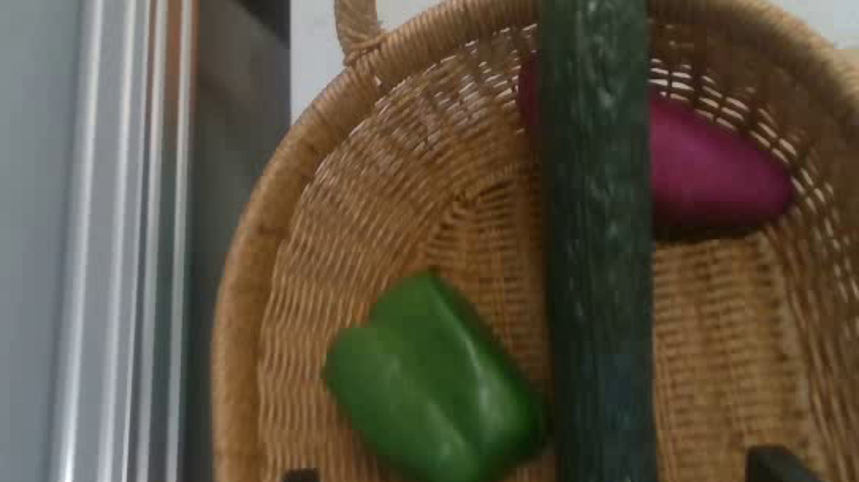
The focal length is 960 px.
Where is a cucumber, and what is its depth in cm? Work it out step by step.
Position in the image: (598, 265)
Opposite edges: (547, 294), (652, 291)
Span in pixels = √((652 − 547)² + (294 − 291)²) = 105 px
Actual span ≈ 3.5 cm
Depth = focal length × actual span ÷ span in pixels = 960 × 3.5 ÷ 105 = 32.0 cm
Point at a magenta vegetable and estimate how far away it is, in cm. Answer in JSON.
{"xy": [726, 170], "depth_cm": 35.3}
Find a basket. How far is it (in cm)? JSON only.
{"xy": [319, 265], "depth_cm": 42.6}
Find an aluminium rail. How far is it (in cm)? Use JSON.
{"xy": [121, 265], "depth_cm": 61.6}
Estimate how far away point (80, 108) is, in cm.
64.1
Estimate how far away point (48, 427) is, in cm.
60.2
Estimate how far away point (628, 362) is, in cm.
32.5
